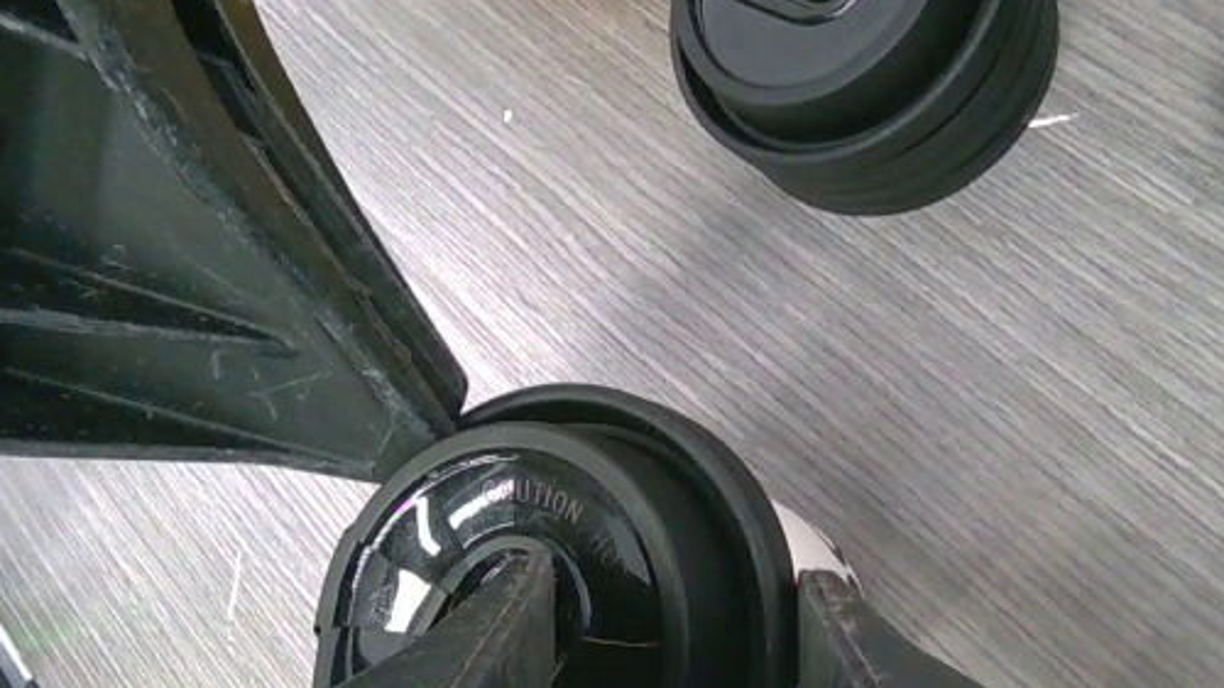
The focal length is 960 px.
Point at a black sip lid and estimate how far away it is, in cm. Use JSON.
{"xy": [867, 37], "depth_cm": 20.3}
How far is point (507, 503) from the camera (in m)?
0.151
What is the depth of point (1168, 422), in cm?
22.8
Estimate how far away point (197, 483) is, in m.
0.348
